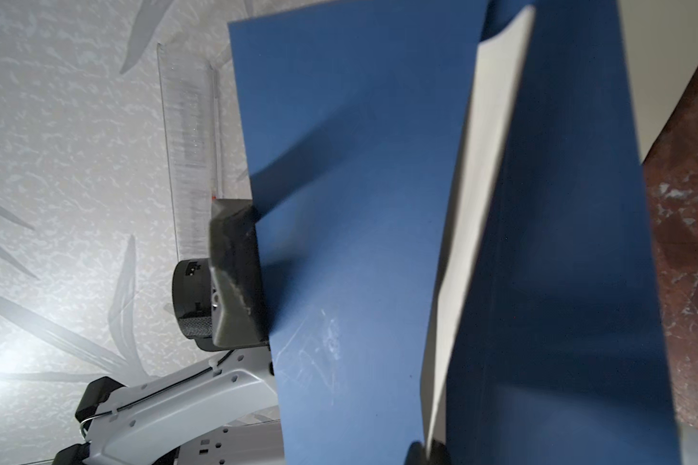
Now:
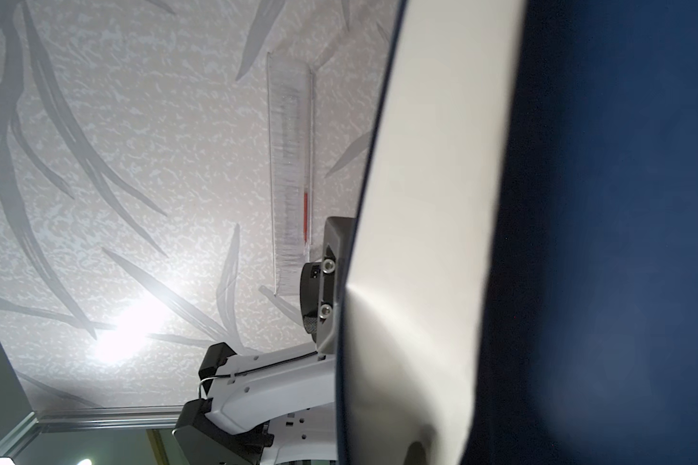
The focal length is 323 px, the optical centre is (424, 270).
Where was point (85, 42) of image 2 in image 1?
out of view
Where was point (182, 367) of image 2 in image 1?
[66, 410]
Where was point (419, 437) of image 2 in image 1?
moved
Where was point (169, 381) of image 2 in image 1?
[48, 429]
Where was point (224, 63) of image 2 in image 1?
[104, 54]
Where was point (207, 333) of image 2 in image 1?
[99, 365]
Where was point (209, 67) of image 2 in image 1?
[84, 57]
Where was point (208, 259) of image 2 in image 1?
[94, 277]
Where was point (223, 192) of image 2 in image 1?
[111, 200]
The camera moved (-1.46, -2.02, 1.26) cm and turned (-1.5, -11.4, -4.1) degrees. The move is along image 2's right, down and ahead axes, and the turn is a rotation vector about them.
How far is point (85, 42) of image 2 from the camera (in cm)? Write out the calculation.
Same point in image 1: out of view, so can't triangulate
Estimated depth: about 48.7 cm
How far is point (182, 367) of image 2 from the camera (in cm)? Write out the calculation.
Same point in image 1: (66, 410)
Lens distortion: small, but non-square pixels can throw off triangulation
Estimated depth: about 74.2 cm
